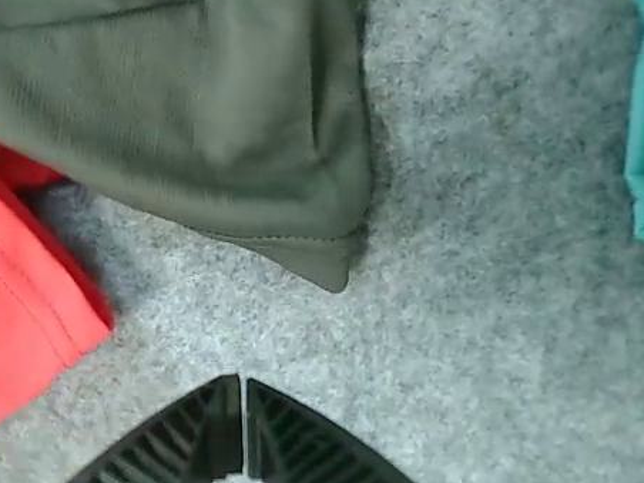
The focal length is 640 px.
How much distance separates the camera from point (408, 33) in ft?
0.603

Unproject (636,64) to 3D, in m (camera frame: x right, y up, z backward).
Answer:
(0.080, 0.045, -0.174)

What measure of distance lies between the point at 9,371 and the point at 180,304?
0.054 metres

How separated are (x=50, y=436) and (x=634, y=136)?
0.200 metres

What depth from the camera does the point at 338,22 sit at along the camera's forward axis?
17.1 cm

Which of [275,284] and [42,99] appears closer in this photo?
[42,99]

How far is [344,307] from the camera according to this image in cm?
19.2

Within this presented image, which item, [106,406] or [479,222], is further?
[106,406]

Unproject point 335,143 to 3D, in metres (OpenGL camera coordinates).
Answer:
(0.004, 0.027, -0.178)

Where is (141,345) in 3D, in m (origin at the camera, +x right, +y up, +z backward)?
(-0.059, -0.034, -0.205)

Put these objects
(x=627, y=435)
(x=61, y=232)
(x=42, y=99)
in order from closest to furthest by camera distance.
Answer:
(x=42, y=99)
(x=627, y=435)
(x=61, y=232)

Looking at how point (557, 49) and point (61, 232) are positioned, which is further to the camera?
point (61, 232)

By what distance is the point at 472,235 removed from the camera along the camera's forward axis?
0.603 ft

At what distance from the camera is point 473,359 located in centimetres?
18.5

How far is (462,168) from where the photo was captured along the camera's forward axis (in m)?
0.183

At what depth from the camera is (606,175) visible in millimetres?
177

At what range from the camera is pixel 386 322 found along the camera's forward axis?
18.9 centimetres

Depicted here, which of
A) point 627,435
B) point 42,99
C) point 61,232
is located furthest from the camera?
point 61,232

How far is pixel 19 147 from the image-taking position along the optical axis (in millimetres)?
155

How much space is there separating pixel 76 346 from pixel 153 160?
61 mm

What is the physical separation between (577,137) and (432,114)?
3.8 centimetres

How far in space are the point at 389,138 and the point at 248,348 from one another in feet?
0.249
